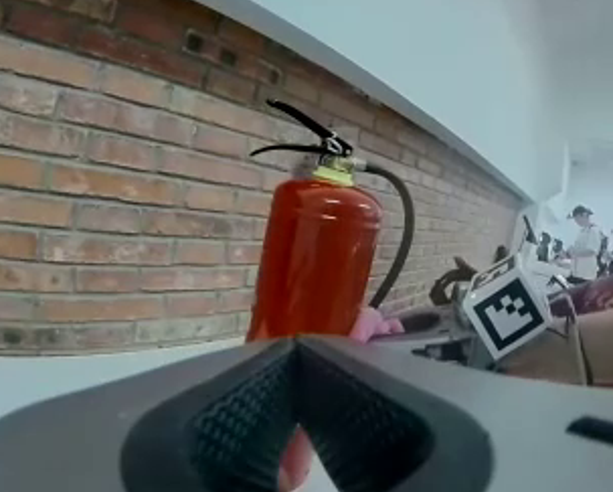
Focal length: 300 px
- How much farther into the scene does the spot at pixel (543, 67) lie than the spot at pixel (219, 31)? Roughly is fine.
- about 55 inches
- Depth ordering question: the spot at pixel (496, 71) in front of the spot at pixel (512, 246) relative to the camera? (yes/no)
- yes
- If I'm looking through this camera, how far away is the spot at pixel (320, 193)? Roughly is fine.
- about 13 inches
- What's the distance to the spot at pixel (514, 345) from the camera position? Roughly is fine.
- about 10 inches
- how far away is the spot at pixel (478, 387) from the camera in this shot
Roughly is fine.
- about 3 inches
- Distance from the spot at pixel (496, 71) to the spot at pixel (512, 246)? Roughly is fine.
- about 78 inches
